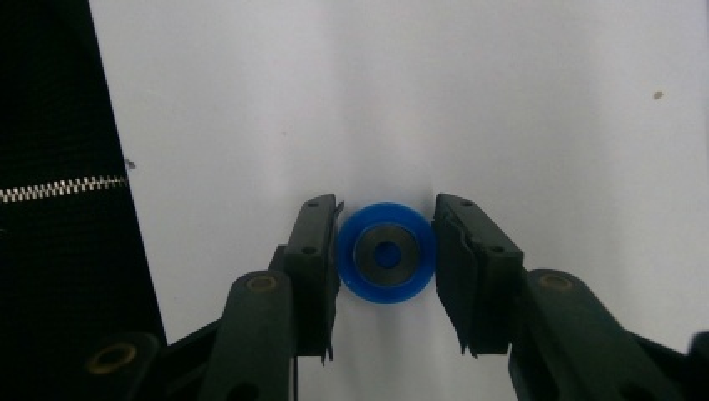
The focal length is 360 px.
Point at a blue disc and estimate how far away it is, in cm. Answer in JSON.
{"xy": [387, 238], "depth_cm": 8.8}
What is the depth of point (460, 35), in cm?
10.6
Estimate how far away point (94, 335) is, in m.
0.14
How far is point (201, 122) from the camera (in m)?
0.11
